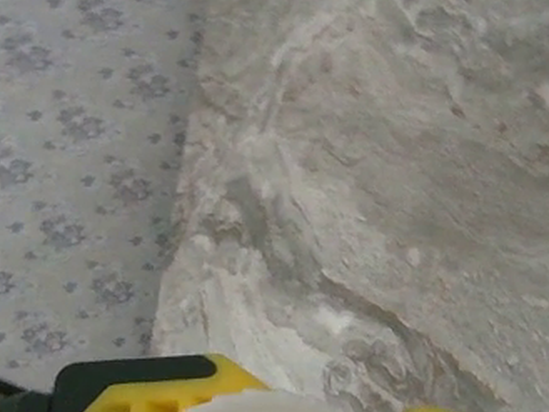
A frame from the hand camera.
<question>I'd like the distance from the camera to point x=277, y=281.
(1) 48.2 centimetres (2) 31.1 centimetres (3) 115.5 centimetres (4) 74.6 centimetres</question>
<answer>1</answer>
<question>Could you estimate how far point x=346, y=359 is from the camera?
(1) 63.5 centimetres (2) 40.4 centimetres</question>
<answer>2</answer>
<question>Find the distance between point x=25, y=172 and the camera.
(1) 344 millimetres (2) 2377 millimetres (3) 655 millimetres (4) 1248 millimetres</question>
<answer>3</answer>
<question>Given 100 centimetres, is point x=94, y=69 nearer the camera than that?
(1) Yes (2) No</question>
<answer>1</answer>
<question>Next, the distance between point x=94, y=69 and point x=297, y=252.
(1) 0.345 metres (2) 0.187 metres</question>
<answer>1</answer>
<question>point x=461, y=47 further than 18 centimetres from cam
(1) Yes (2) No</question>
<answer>1</answer>
